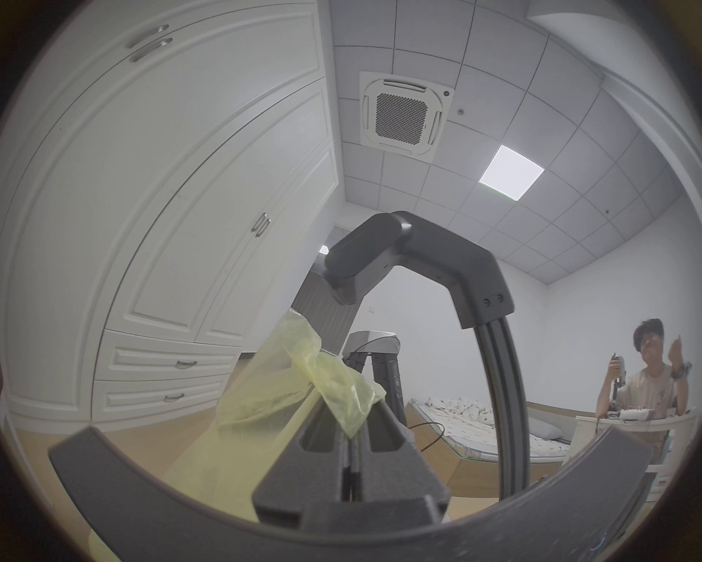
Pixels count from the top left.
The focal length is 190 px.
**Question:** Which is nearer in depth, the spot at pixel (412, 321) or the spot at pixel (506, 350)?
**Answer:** The spot at pixel (506, 350).

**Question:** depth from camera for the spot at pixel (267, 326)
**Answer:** 231 cm.

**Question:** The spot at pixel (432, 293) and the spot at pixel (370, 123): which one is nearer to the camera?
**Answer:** The spot at pixel (370, 123).

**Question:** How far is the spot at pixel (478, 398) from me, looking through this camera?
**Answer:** 203 cm.

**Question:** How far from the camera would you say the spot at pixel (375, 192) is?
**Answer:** 270 cm.

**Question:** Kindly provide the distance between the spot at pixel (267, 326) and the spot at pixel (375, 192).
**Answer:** 245 cm.

